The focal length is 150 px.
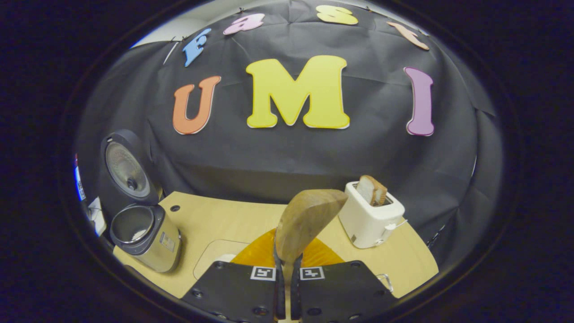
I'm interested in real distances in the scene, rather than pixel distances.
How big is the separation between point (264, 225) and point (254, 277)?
1.451 feet

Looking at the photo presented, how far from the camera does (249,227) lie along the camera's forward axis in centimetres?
47.1

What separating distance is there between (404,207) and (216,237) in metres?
0.778

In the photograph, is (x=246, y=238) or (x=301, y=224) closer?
(x=301, y=224)

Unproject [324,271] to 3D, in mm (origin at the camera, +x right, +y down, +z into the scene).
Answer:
(24, 63, 65)

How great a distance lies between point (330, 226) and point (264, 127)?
45.4 centimetres

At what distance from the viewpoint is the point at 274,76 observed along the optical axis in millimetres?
407

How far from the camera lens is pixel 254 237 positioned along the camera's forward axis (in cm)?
42.0

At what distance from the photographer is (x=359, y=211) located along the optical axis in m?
0.354

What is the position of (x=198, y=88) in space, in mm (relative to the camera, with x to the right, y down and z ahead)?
(-401, -464, 490)

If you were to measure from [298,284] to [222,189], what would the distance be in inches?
26.33

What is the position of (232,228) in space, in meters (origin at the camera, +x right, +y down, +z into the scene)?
(-0.177, 0.208, 0.460)

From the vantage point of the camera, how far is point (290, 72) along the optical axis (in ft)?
1.274

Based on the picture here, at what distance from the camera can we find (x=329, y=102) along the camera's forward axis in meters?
0.397

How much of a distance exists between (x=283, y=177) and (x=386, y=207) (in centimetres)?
36.7

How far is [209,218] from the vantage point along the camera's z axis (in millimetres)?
499

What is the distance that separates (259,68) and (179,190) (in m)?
0.859

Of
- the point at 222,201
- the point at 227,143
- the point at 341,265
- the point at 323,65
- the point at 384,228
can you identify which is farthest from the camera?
the point at 222,201

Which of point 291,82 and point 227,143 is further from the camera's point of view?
point 227,143

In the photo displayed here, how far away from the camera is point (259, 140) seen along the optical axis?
1.680 ft

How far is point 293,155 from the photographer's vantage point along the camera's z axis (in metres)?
0.504

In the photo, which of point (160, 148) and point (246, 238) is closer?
point (246, 238)

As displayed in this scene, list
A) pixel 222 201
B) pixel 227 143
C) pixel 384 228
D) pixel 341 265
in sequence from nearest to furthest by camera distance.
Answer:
pixel 341 265
pixel 384 228
pixel 227 143
pixel 222 201
